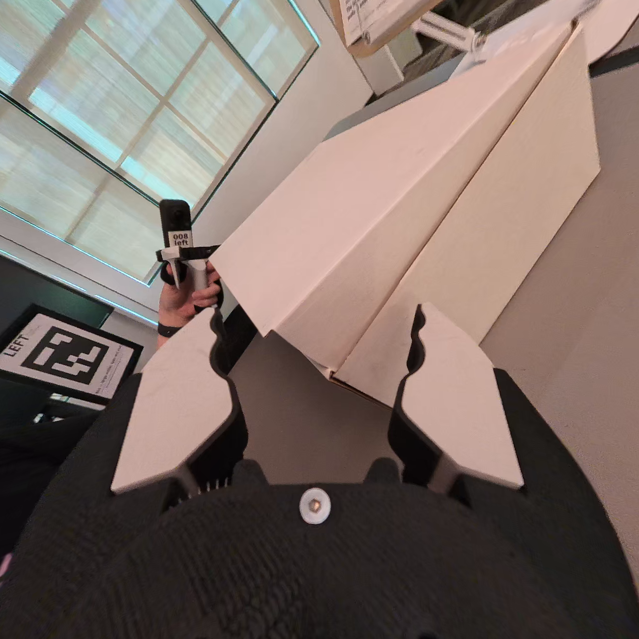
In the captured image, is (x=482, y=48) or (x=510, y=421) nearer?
(x=510, y=421)

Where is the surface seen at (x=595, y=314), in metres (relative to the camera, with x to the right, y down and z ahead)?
(0.166, -0.003, 0.161)

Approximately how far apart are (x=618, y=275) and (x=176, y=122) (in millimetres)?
3167

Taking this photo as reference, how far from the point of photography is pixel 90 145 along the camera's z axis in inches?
85.76

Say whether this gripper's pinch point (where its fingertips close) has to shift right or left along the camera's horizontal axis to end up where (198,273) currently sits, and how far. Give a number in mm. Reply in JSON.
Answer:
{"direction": "left", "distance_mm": 201}

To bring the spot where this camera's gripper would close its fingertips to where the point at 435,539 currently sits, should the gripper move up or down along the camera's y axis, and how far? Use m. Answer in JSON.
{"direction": "down", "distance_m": 0.045}

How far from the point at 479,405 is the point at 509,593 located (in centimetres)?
4.1

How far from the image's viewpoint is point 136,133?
7.507 ft

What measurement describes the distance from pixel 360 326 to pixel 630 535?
0.146m

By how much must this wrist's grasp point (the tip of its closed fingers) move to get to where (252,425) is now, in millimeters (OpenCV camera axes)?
(-85, 145, 201)

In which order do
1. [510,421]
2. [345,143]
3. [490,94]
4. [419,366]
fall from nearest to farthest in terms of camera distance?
[510,421], [419,366], [490,94], [345,143]

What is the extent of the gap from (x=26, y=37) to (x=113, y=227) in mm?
1275

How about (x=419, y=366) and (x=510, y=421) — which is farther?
(x=419, y=366)

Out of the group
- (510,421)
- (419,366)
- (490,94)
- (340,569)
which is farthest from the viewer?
(490,94)

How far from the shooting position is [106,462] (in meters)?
0.061

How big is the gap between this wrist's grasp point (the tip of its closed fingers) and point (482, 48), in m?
0.505

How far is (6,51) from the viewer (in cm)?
185.1

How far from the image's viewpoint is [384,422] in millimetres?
222

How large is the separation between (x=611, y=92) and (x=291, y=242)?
0.301 meters

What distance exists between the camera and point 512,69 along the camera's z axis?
0.145m

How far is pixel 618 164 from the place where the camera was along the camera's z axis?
0.635 feet

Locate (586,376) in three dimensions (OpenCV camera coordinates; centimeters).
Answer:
(15.0, 3.2, 15.0)

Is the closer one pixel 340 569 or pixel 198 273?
pixel 340 569

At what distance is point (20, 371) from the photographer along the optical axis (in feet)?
2.205

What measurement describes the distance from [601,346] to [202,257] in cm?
47.9

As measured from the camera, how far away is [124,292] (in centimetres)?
252.2

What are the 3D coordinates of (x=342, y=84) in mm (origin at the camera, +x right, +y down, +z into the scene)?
(247, -2515, 2867)
